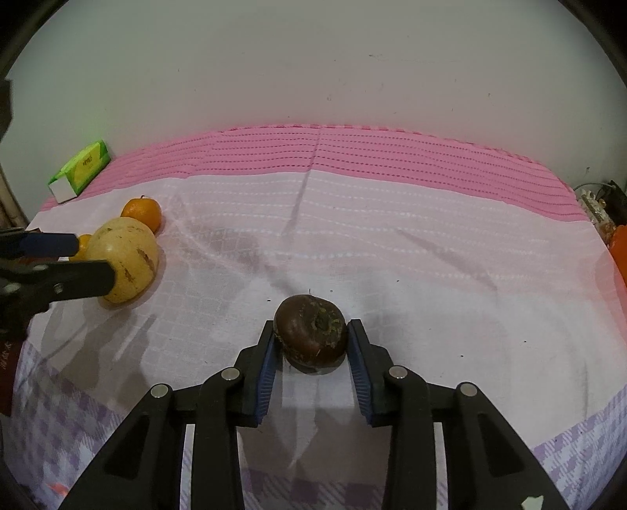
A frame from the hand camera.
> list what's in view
A dark brown round fruit, a pale yellow round fruit, small orange fruits, a yellow-green packet, a patterned cloth, black gripper jaws and some partly visible items at the right edge.
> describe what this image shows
A black two-jaw gripper is positioned around a dark brown round fruit on a pink and white cloth, with other fruit and a green packet off to the left.
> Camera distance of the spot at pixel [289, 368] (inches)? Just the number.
4.4
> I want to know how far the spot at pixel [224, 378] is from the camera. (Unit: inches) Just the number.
2.9
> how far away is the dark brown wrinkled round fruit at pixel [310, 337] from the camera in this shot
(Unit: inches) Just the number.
3.8
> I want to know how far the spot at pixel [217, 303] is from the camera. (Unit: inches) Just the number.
5.4
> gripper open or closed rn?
Partly open, jaws around the fruit
